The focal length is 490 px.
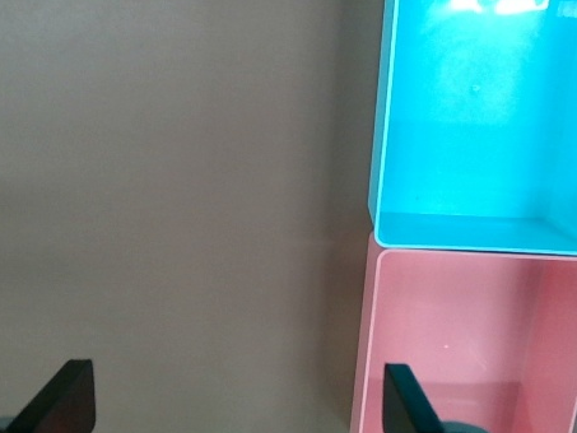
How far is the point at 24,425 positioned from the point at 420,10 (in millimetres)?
552

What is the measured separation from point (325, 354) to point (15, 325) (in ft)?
1.34

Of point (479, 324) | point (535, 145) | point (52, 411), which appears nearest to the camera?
point (52, 411)

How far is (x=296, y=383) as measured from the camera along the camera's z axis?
666mm

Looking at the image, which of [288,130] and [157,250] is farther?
[157,250]

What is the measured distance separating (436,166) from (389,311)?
0.19 metres

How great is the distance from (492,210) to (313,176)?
22.2 cm

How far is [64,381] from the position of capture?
0.13m

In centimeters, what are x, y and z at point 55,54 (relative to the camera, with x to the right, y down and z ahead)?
(-26.8, -18.6, 54.8)

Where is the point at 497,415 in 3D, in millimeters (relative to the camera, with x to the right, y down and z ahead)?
(281, 268, 679)

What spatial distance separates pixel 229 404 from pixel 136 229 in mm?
269

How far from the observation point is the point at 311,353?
0.65 m

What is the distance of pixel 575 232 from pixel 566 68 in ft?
0.61

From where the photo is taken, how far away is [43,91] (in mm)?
559

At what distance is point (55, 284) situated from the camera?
625 millimetres

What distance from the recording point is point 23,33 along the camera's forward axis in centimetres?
54.2

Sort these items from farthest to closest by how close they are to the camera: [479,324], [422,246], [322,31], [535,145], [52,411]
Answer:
[479,324]
[535,145]
[322,31]
[422,246]
[52,411]

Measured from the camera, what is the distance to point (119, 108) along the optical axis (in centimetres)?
56.6

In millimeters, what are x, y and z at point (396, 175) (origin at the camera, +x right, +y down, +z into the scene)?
(129, -50, 593)

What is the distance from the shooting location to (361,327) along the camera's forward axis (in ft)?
2.10

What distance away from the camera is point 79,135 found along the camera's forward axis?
1.883ft

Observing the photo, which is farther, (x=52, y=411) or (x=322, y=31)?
(x=322, y=31)

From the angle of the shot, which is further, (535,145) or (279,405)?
(279,405)
